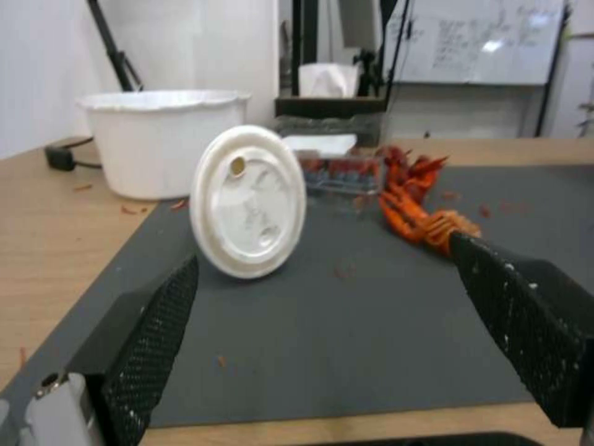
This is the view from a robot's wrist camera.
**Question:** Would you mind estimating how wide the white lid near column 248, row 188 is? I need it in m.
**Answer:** approximately 0.089 m

